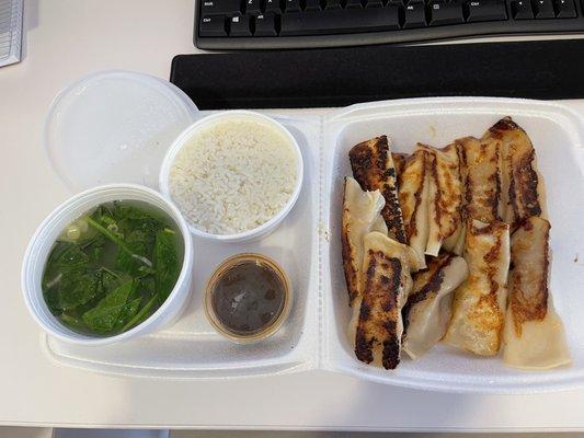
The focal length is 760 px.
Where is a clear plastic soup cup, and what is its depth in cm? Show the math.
Location: (68, 217)
Edges: (22, 280), (191, 241)
Apparent size = √((191 - 22)² + (280 - 241)²) = 173 px
Real size ≈ 12.9 cm
Depth = focal length · real size / apparent size = 760 · 12.9 / 173 = 56.7 cm
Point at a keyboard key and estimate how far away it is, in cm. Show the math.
Location: (340, 21)
Edges: (282, 25), (398, 18)
Apparent size = √((398 - 282)² + (25 - 18)²) = 116 px
Real size ≈ 10.2 cm
Depth = focal length · real size / apparent size = 760 · 10.2 / 116 = 66.8 cm
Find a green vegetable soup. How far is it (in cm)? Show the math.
Location: (113, 267)
Edges: (55, 315), (171, 219)
Apparent size = √((171 - 55)² + (315 - 219)²) = 151 px
Real size ≈ 11.6 cm
Depth = focal length · real size / apparent size = 760 · 11.6 / 151 = 58.4 cm
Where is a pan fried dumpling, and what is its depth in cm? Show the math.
Location: (533, 303)
Edges: (528, 218), (536, 368)
Apparent size = √((536 - 528)² + (368 - 218)²) = 150 px
Real size ≈ 11.0 cm
Depth = focal length · real size / apparent size = 760 · 11.0 / 150 = 55.7 cm
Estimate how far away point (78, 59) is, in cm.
70.1
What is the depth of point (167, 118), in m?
0.653
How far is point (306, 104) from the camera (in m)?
0.658
